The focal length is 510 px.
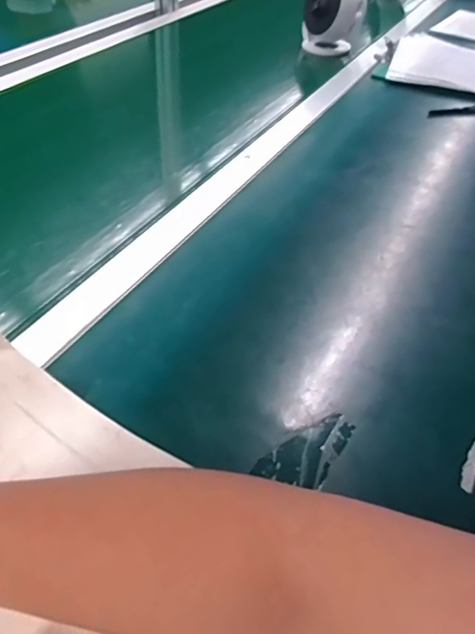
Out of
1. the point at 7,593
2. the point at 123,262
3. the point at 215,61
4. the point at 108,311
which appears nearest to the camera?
the point at 7,593

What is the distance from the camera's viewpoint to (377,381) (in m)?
0.40

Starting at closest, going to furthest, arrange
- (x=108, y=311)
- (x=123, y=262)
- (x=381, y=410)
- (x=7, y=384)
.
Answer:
1. (x=7, y=384)
2. (x=381, y=410)
3. (x=108, y=311)
4. (x=123, y=262)

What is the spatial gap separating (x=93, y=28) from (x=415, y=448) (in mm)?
1073

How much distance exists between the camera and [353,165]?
645 millimetres

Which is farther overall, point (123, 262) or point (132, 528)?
point (123, 262)

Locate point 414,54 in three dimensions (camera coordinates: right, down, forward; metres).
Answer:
(0.316, -0.468, 0.878)

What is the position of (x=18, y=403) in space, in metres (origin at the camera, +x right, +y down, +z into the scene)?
(-0.148, 0.058, 0.343)

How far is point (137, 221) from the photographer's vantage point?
0.53 metres

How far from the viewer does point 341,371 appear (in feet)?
1.33

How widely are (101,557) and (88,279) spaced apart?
0.26 m

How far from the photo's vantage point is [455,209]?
569 millimetres

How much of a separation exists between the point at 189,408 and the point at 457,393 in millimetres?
204

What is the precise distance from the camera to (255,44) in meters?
1.08

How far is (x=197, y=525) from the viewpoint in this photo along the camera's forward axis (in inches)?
10.00

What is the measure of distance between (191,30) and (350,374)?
985 millimetres

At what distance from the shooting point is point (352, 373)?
40.5 cm

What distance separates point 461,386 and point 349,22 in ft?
2.44

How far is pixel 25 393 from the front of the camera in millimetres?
348

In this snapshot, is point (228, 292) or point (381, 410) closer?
point (381, 410)

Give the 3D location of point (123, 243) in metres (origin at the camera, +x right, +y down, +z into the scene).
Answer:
(-0.115, -0.075, 0.502)

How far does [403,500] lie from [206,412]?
0.463 ft

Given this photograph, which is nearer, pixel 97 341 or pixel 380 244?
pixel 97 341
